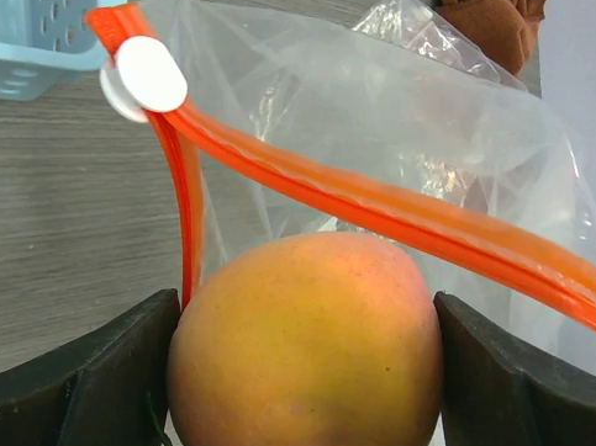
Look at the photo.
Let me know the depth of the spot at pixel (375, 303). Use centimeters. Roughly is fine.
It's about 11 centimeters away.
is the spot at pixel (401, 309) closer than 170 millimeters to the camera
yes
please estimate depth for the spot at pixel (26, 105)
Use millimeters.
About 233 millimeters.
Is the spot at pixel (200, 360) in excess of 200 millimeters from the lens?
no
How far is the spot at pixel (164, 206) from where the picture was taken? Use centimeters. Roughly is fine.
Somewhere near 27 centimeters.
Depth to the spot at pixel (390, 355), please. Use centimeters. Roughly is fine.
Roughly 10 centimeters.
